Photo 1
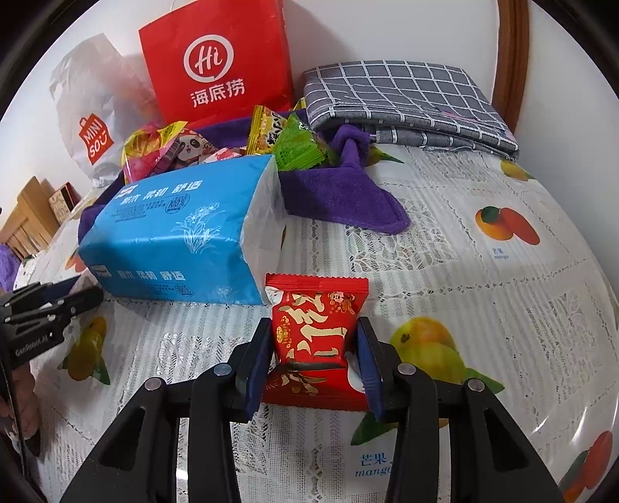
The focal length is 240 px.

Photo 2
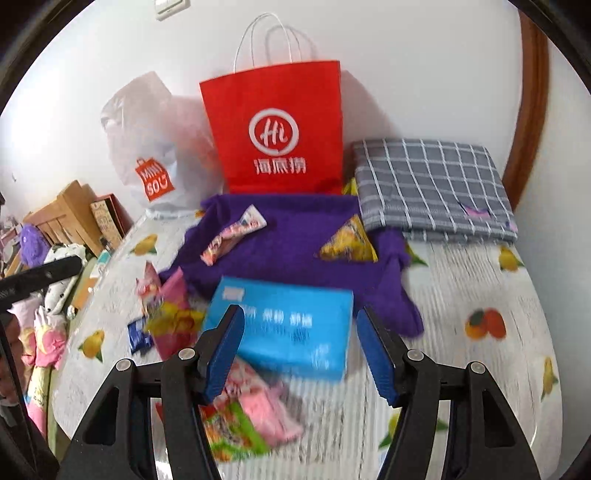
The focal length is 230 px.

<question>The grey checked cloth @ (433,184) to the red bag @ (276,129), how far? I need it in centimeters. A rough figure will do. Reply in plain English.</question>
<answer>The actual distance between the grey checked cloth @ (433,184) and the red bag @ (276,129) is close to 30 centimeters.</answer>
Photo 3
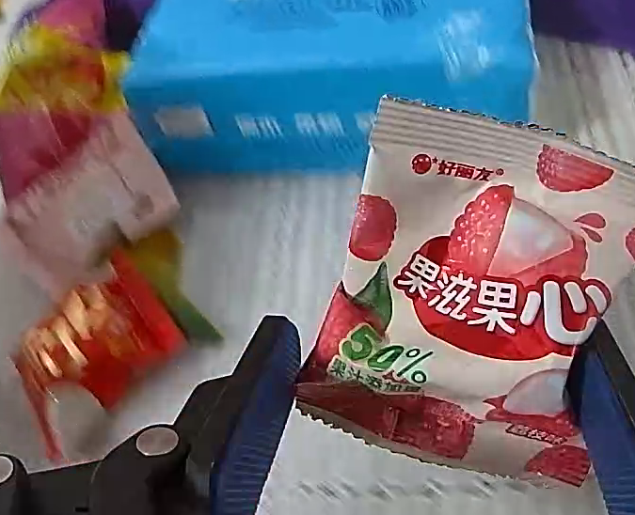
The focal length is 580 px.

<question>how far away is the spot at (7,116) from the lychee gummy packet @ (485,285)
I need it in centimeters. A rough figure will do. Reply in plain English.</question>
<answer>The lychee gummy packet @ (485,285) and the spot at (7,116) are 22 centimeters apart.</answer>
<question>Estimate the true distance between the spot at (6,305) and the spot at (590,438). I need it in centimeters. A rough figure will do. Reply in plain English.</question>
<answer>The spot at (6,305) and the spot at (590,438) sit about 24 centimeters from each other.</answer>
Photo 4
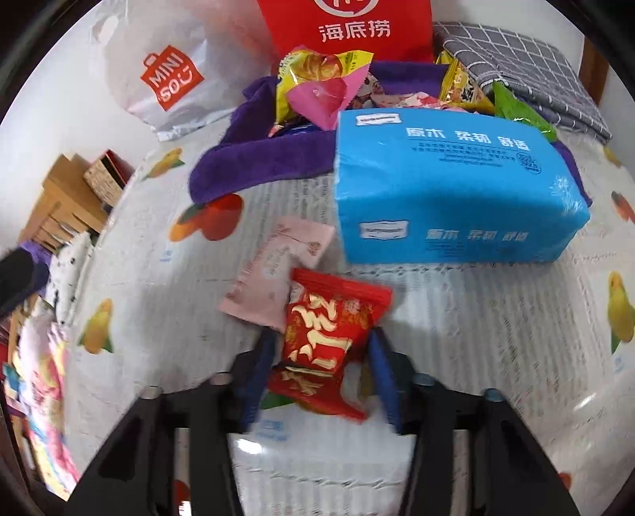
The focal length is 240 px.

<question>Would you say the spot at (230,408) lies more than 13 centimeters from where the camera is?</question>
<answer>No.</answer>
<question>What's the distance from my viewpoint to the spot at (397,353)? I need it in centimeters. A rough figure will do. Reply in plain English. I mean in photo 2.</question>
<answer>The spot at (397,353) is at a depth of 7 centimeters.</answer>
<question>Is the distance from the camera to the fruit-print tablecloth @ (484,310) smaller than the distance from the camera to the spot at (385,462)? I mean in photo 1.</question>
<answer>No.</answer>
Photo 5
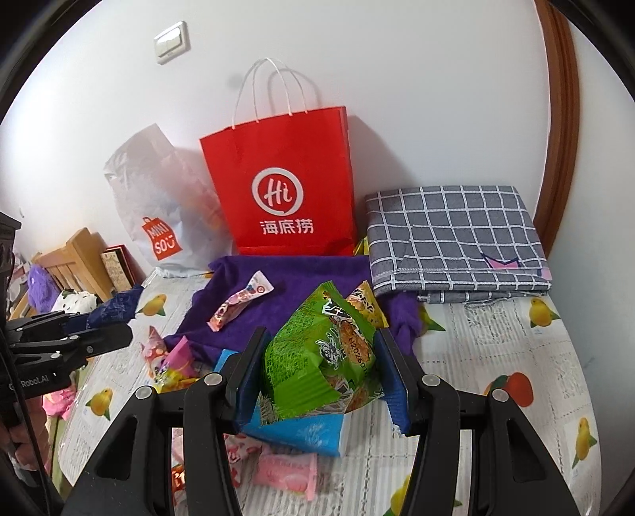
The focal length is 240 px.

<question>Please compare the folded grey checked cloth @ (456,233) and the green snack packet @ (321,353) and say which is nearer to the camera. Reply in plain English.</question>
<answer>In the comparison between the folded grey checked cloth @ (456,233) and the green snack packet @ (321,353), the closer to the camera is the green snack packet.</answer>
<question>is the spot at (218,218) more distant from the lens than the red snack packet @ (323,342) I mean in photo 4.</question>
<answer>Yes.</answer>
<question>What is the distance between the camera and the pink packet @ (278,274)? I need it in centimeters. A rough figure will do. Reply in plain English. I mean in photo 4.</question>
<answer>The estimated depth of the pink packet @ (278,274) from the camera is 14 centimeters.</answer>
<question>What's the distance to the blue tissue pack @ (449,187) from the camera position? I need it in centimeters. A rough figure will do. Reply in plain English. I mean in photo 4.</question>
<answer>The camera sees the blue tissue pack @ (449,187) at a depth of 9 centimeters.</answer>
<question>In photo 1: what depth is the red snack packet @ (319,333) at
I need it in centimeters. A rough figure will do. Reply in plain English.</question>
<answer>Looking through the camera, the red snack packet @ (319,333) is about 10 centimeters away.</answer>
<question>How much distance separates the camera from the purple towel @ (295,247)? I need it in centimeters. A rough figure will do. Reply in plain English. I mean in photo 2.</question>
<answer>The camera is separated from the purple towel @ (295,247) by 36 centimeters.</answer>
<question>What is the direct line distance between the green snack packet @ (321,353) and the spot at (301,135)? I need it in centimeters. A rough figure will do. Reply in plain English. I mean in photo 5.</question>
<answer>The green snack packet @ (321,353) and the spot at (301,135) sit about 31 centimeters from each other.</answer>
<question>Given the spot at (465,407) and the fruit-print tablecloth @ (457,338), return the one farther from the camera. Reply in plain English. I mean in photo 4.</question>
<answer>Comparing the fruit-print tablecloth @ (457,338) and the spot at (465,407), the more distant object is the fruit-print tablecloth @ (457,338).</answer>
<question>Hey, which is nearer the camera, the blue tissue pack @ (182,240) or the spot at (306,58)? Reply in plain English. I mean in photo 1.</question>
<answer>From the camera's viewpoint, the closer of the blue tissue pack @ (182,240) and the spot at (306,58) is the blue tissue pack @ (182,240).</answer>
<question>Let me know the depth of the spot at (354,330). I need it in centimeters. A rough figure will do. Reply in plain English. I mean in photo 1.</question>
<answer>The z-distance from the camera to the spot at (354,330) is 11 centimeters.</answer>
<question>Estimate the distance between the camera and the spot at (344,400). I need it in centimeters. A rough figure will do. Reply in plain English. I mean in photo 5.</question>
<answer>From the lens, the spot at (344,400) is about 9 centimeters away.</answer>
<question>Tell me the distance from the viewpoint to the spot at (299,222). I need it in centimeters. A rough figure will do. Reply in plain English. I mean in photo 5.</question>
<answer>In camera coordinates, the spot at (299,222) has a depth of 40 centimeters.</answer>
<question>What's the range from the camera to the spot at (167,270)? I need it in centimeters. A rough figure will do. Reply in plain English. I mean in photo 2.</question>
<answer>The spot at (167,270) has a depth from the camera of 30 centimeters.</answer>
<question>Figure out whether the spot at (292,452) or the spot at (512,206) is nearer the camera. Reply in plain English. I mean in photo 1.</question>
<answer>Of the spot at (292,452) and the spot at (512,206), the one nearer the lens is the spot at (292,452).</answer>
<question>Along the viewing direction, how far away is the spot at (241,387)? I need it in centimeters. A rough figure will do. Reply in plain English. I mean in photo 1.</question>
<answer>The depth of the spot at (241,387) is 7 centimeters.</answer>
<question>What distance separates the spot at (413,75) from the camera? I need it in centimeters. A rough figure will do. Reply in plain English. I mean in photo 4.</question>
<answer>The range from the camera to the spot at (413,75) is 24 centimeters.</answer>
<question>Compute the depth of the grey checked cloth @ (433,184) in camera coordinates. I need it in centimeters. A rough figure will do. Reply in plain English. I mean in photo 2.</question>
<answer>In camera coordinates, the grey checked cloth @ (433,184) has a depth of 37 centimeters.</answer>
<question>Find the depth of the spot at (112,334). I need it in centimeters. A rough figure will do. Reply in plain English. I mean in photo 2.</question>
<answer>The camera depth at the spot at (112,334) is 27 centimeters.</answer>
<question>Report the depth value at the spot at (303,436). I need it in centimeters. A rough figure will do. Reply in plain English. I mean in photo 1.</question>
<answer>The image puts the spot at (303,436) at a depth of 9 centimeters.</answer>
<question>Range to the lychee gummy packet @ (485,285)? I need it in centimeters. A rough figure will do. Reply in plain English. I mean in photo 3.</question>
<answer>By my estimate, the lychee gummy packet @ (485,285) is 10 centimeters from the camera.</answer>
